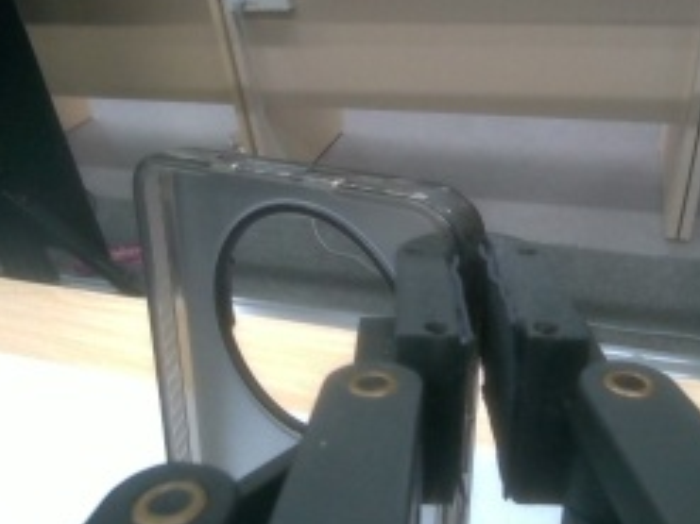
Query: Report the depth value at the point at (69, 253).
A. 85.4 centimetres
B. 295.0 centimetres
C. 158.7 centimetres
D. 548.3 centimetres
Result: C
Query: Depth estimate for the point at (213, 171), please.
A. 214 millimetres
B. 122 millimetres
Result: B
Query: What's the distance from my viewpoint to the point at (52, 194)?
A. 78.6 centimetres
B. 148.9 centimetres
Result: B
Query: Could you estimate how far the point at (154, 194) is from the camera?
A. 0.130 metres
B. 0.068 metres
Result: A
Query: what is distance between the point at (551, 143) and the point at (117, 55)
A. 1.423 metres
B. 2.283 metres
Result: A
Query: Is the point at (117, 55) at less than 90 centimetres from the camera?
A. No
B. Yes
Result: A
